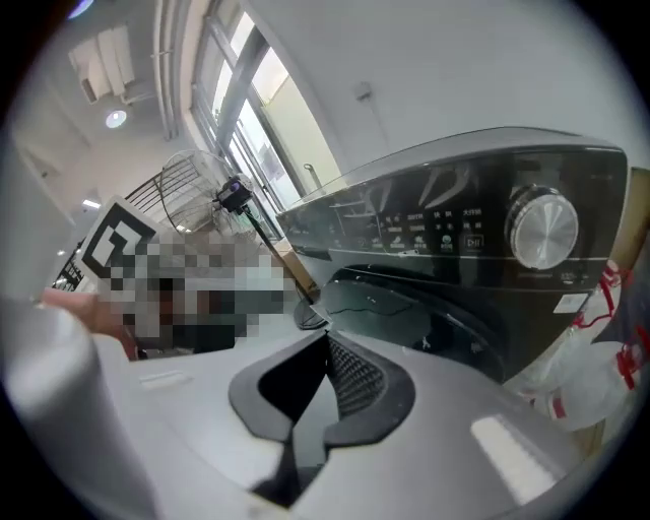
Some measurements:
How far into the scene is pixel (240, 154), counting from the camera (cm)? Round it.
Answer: 215
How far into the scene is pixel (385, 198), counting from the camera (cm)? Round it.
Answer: 15
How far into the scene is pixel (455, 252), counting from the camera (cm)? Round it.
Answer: 13
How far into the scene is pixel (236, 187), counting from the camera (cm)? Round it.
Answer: 70
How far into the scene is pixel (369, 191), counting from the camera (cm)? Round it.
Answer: 16
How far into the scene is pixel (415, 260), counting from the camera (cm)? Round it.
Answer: 17
